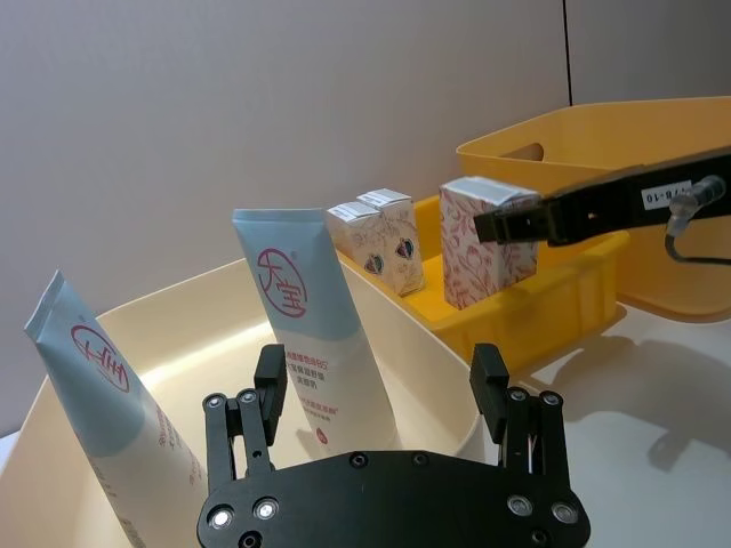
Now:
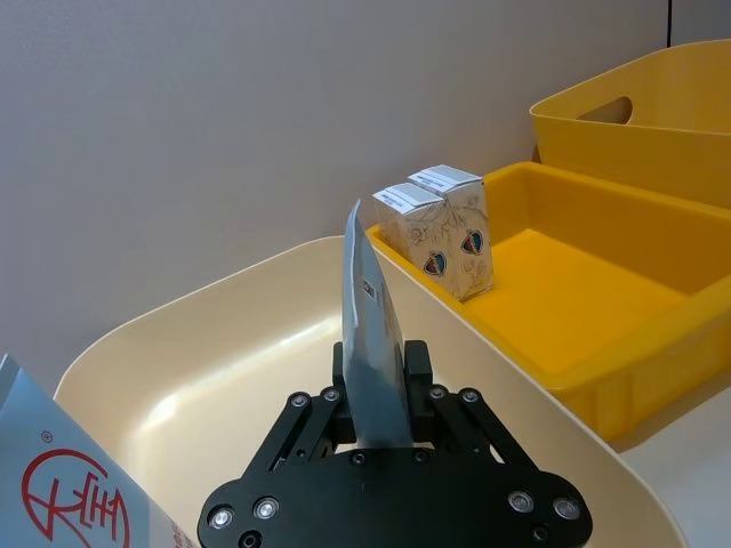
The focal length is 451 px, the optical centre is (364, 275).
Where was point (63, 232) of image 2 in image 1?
[72, 227]
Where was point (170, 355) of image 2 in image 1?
[152, 337]
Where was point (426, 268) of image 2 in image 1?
[366, 267]
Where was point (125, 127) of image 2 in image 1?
[130, 147]
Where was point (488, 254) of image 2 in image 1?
[418, 259]
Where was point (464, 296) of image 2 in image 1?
[401, 292]
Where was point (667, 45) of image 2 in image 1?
[570, 104]
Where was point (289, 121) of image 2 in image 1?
[261, 149]
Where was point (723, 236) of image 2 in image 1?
hidden
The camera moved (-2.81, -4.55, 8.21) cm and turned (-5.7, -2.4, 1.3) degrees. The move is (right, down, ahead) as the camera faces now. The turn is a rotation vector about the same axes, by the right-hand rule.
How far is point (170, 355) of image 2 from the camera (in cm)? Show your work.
Same point in image 1: (152, 337)
Lens distortion: small
Corrected for the turn = (152, 337) rotated by (5.7, 2.4, -1.3) degrees = (177, 295)
Parallax in y = 295 − 355 = -60 px
Pixels from centre = 295 − 275 = 20 px
Depth = (focal length × move down − pixels from centre × move ahead) ÷ parallax = (451 × (-4.55) − 20 × 8.21) ÷ (-60) = (-2052.05 − 164.2) ÷ (-60) = -2216.25 ÷ (-60) = 36.9 cm
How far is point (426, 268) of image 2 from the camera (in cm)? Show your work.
Same point in image 1: (366, 267)
Lens distortion: small
Corrected for the turn = (366, 267) rotated by (5.7, 2.4, -1.3) degrees = (384, 222)
Parallax in y = 222 − 268 = -46 px
Pixels from centre = 222 − 275 = -53 px
Depth = (focal length × move down − pixels from centre × move ahead) ÷ parallax = (451 × (-4.55) − (-53) × 8.21) ÷ (-46) = (-2052.05 − (-435.13)) ÷ (-46) = -1616.92 ÷ (-46) = 35.2 cm
